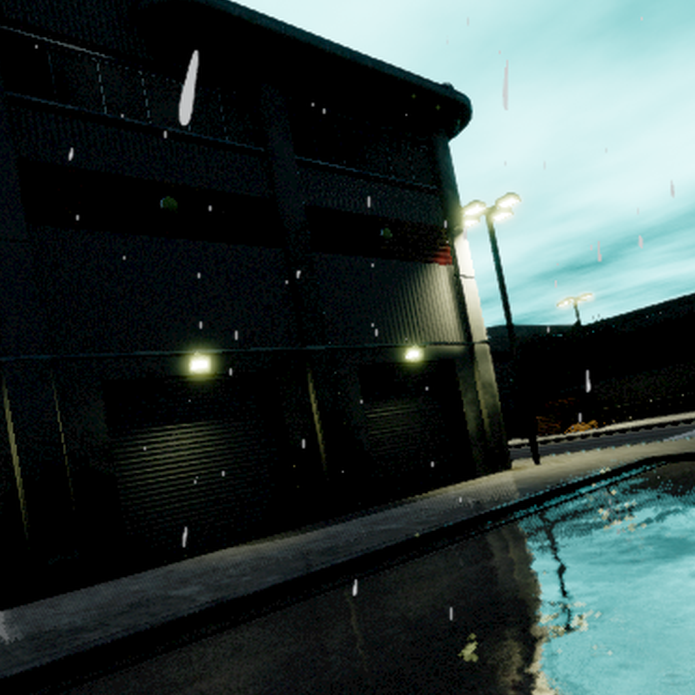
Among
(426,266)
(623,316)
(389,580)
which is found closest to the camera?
(389,580)

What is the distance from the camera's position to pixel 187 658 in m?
6.51

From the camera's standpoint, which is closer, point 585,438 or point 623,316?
point 585,438

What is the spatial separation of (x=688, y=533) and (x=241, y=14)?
16.3 metres

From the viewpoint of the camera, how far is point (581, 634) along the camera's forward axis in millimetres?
5395

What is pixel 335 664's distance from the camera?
559cm

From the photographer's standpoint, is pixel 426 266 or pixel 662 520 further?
pixel 426 266

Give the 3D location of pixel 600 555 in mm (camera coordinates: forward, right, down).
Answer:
(8235, 3518, 2948)

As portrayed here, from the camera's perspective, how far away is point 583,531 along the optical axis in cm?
1009

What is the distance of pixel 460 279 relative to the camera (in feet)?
76.1

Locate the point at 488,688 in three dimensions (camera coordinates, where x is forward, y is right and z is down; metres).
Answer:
(4.52, 1.13, 2.75)

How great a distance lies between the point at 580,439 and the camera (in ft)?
130

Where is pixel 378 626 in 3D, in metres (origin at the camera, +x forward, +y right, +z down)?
(6.59, 0.36, 3.27)

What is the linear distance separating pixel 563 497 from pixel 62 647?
11.2 m

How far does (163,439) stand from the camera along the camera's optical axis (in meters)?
14.1

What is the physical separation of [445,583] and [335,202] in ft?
46.8

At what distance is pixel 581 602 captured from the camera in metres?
6.33

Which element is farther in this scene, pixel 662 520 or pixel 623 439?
pixel 623 439

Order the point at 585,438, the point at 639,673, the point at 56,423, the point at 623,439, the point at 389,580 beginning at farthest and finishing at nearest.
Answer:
the point at 585,438
the point at 623,439
the point at 56,423
the point at 389,580
the point at 639,673

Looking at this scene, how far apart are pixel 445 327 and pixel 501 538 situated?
40.2 ft

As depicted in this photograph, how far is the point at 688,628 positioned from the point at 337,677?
3.15 meters

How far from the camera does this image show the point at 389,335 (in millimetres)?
20070

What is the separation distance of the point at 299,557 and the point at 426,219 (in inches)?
604
